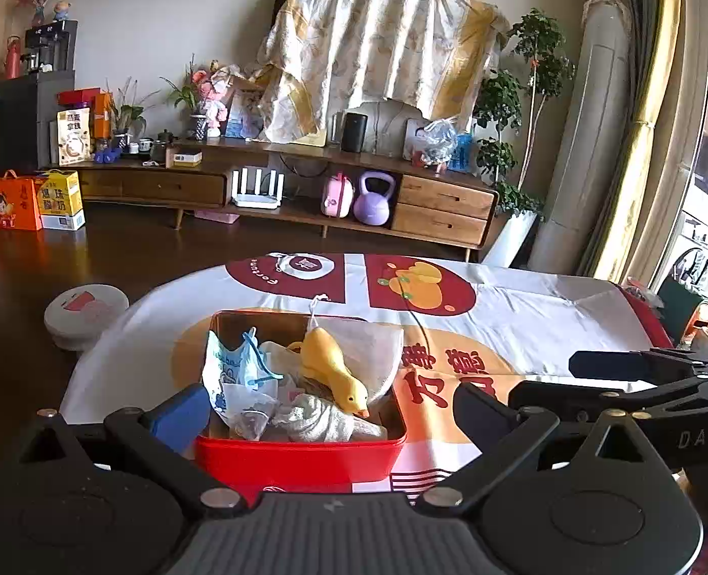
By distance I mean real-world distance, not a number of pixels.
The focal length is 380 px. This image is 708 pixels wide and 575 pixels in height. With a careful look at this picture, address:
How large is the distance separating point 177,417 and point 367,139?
2.125 metres

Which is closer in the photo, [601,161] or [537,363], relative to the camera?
[537,363]

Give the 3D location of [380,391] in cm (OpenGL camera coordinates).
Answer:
(2.5, -9.7, -34.4)

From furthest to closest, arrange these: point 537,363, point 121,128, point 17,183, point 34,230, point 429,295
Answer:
point 121,128
point 34,230
point 17,183
point 429,295
point 537,363

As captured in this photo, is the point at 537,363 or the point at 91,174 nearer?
the point at 537,363

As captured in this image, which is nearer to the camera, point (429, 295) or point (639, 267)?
point (429, 295)

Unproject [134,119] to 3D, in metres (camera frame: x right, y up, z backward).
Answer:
(-1.271, 1.002, -1.803)

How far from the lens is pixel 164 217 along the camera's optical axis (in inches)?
76.34

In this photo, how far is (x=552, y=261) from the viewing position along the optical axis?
198.7cm

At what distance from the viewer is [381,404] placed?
13.61 inches

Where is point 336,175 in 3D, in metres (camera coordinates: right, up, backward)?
(-0.086, 0.559, -1.845)

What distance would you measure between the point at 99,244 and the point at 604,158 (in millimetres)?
2673

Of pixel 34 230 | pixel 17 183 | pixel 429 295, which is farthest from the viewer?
pixel 34 230

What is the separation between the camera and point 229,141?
1766 millimetres

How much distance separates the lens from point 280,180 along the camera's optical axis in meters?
1.883

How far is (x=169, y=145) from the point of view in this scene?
1.626 metres

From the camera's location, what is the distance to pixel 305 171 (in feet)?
6.632

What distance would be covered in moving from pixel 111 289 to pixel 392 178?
136.0 centimetres

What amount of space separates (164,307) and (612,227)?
2017 mm

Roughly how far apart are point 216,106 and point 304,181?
65.6 centimetres

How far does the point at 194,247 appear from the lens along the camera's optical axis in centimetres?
173.0

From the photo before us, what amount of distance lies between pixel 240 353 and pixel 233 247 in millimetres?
1515

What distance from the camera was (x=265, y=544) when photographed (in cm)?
4.6
